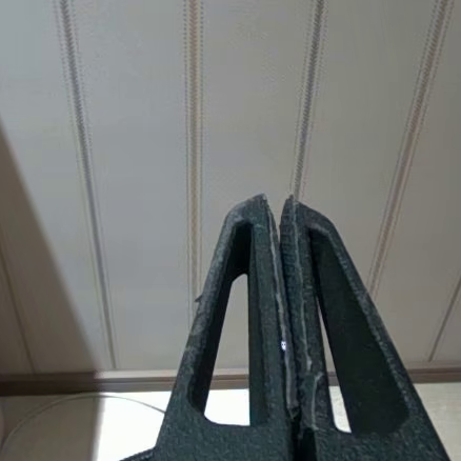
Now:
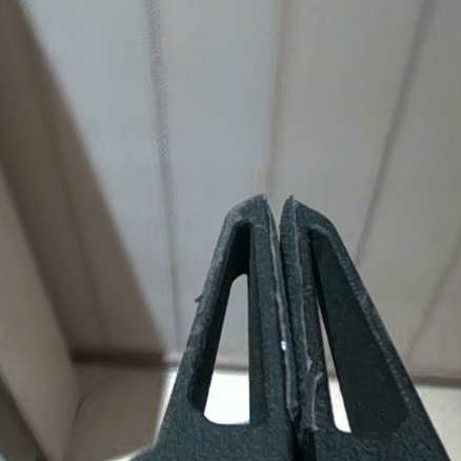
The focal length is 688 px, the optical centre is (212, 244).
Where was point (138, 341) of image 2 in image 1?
[67, 359]
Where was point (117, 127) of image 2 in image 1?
[26, 75]
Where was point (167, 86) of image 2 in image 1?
[76, 18]
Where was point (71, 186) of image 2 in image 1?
out of view
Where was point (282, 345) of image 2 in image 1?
on the gripper
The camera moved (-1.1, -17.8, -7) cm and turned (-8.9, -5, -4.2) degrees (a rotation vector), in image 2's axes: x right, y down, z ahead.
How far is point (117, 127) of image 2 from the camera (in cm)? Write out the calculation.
Match in image 1: (26, 75)
Lens distortion: small
Without the rotation = (26, 75) rotated by (8.9, 5, 4.2) degrees = (98, -51)
Shift in y = -51 - 127 = -178 px
Pixels from centre = -51 - 244 = -295 px
Depth = (focal length * move down - pixels from centre * move ahead) / shift = (688 * (-17.8) - (-295) * (-7)) / (-178) = (-12246.4 - 2065) / (-178) = -14311.4 / (-178) = 80.4 cm
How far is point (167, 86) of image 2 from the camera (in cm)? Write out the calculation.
Match in image 1: (76, 18)
Lens distortion: small
Without the rotation = (76, 18) rotated by (8.9, 5, 4.2) degrees = (152, -112)
Shift in y = -112 - 86 = -198 px
Pixels from centre = -112 - 244 = -356 px
Depth = (focal length * move down - pixels from centre * move ahead) / shift = (688 * (-17.8) - (-356) * (-7)) / (-198) = (-12246.4 - 2492) / (-198) = -14738.4 / (-198) = 74.4 cm
